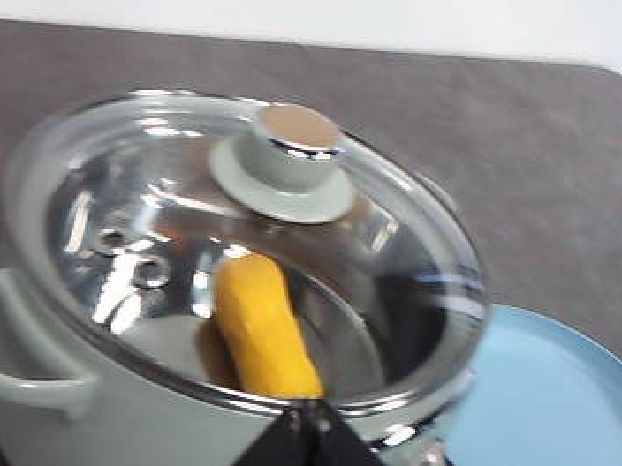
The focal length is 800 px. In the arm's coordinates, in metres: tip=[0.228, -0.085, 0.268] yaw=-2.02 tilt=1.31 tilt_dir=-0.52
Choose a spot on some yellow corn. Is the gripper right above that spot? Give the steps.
Yellow corn: pixel (265, 330)
Going straight down, the gripper lands: below the picture
Gap right in the picture ≈ 0.026 m
Gap up in the picture ≈ 0.228 m
Picture right, in the arm's axes = (cos(yaw), sin(yaw)) = (cos(-2.02), sin(-2.02)) = (-0.434, -0.901)
Picture up, in the arm's axes = (-sin(yaw), cos(yaw)) = (0.901, -0.434)
Move = gap right × picture right + gap up × picture up = 0.026 × (-0.434, -0.901) + 0.228 × (0.901, -0.434) = (0.194, -0.122) m
Goal = tip + move = (0.228, -0.085) + (0.194, -0.122) = (0.422, -0.207) m
Length of the move = √(0.194² + (-0.122)²) = 0.229 m
Lined up (within 0.02 m)? 0.229 ≥ 0.02, so no
